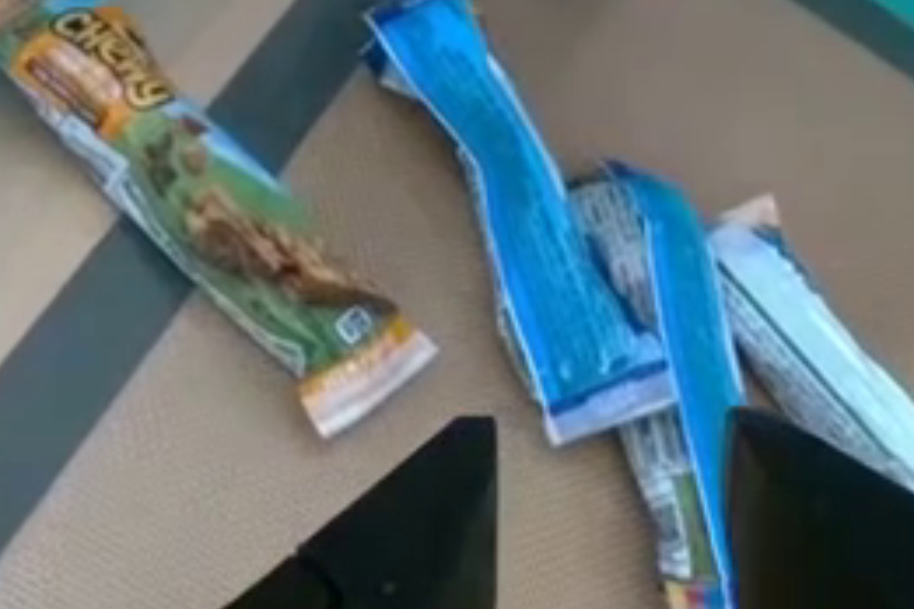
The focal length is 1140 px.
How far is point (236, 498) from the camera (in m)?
0.265
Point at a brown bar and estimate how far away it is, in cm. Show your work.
Pixel: (197, 197)
Opposite edges: (143, 228), (236, 143)
Size in pixels = √((236 − 143)² + (228 − 143)²) = 126 px
Actual size ≈ 3.1 cm
Distance from the camera = focal length × actual size ÷ size in pixels = 1140 × 3.1 ÷ 126 = 28.0 cm
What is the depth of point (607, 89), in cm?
36.2
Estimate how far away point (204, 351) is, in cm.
27.9
